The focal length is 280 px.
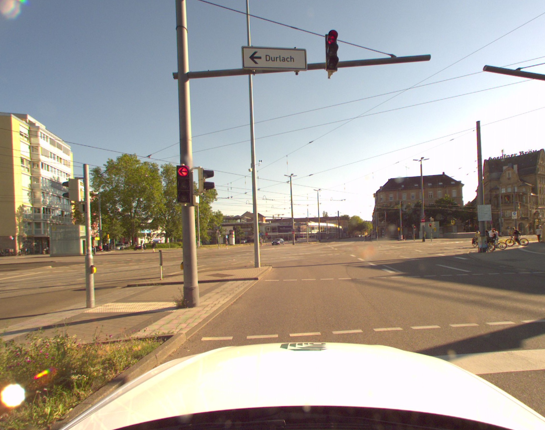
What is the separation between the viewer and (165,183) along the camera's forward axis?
243 feet

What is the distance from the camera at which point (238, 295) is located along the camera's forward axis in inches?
300

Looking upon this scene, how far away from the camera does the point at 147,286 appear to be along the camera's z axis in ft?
32.9

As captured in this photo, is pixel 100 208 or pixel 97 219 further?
pixel 100 208

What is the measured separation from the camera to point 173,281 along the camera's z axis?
33.9ft

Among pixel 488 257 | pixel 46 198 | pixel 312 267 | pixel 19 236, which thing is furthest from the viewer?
pixel 46 198

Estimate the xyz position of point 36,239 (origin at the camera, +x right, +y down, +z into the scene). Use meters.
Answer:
(-42.50, 4.70, 55.20)

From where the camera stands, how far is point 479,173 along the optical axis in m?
20.9

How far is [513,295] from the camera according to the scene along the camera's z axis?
6319mm

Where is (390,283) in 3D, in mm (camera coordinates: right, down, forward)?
(3955, 2231, 8746)

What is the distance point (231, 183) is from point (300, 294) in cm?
2033

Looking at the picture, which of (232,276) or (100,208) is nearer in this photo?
(232,276)

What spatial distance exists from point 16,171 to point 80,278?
50.8m

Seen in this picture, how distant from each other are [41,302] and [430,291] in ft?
35.8

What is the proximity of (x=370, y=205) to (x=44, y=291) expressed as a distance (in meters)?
36.8

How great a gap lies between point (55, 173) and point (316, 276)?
67.2 meters

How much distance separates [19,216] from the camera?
50967mm

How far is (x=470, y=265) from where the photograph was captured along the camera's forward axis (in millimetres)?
13223

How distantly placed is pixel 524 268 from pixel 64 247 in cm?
4909

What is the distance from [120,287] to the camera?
10314mm

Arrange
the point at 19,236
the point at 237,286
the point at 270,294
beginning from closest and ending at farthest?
the point at 270,294 < the point at 237,286 < the point at 19,236

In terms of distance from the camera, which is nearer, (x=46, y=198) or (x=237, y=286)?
(x=237, y=286)

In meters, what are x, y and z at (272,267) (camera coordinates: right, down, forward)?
(0.08, 2.70, 14.31)
